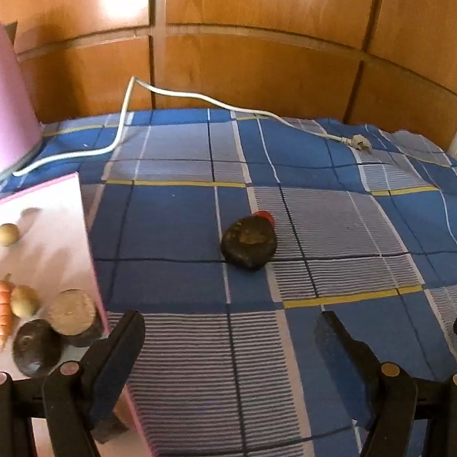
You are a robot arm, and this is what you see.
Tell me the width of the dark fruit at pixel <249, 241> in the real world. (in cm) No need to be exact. I'd estimate 5 centimetres.
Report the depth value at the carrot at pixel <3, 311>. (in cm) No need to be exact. Looks like 15 centimetres.
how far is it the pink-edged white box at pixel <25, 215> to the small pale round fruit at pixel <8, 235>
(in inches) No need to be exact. I get 2 inches.
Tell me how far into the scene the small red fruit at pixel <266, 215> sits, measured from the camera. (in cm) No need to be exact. Somewhere near 25 centimetres.
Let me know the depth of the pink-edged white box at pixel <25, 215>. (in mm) Close to 236 millimetres.
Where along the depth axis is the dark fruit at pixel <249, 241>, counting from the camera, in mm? About 220 millimetres.
